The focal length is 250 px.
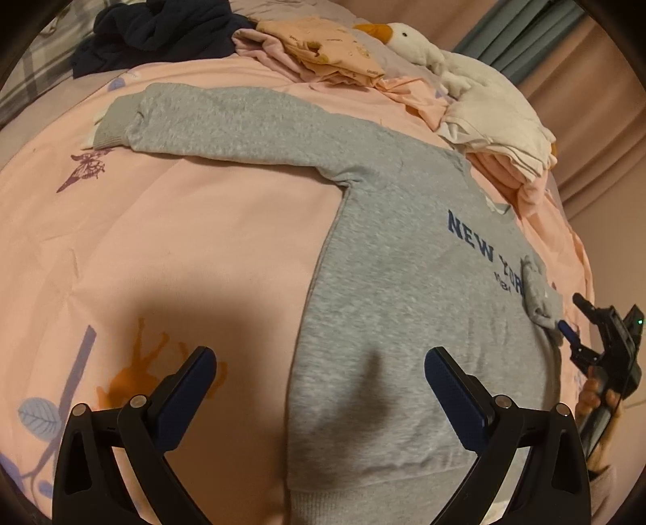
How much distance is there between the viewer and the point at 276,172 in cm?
18.7

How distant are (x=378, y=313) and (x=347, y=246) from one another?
2.06 inches

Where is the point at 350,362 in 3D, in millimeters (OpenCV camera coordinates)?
(17, 50, 141)

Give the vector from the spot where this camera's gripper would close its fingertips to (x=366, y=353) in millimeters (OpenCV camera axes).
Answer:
(28, 12, 17)

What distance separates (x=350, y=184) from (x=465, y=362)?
0.183 metres

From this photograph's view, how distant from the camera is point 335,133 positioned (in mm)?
236

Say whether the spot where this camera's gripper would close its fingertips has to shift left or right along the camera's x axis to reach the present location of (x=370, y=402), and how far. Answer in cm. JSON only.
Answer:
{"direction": "right", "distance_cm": 2.9}

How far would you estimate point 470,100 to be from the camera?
1.231 feet

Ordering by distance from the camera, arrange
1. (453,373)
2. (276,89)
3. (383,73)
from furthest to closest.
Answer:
(383,73)
(276,89)
(453,373)

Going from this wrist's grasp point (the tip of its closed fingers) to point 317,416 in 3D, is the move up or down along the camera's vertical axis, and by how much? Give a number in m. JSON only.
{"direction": "down", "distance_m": 0.040}

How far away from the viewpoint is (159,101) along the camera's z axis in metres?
0.146

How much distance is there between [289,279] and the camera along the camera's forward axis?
0.155 metres

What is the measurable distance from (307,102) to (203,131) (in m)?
0.146

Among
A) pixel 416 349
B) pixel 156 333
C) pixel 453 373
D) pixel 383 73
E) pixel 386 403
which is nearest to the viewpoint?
pixel 453 373

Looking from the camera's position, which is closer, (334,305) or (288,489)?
(288,489)

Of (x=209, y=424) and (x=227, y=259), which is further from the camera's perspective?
(x=227, y=259)

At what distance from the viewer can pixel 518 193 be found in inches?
15.54

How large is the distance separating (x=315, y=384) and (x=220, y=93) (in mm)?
269

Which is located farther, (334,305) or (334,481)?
(334,305)

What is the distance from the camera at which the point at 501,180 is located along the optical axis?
1.343ft

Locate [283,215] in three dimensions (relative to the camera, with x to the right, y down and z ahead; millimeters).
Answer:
(-28, -44, 172)

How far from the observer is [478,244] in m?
0.271

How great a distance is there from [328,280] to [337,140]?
0.162 meters

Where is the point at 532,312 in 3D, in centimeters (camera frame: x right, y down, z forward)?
(31.3, 5.3, 27.1)

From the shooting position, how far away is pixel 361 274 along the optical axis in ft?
0.565

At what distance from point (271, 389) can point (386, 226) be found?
6.20 inches

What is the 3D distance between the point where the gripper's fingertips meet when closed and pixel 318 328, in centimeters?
1.3
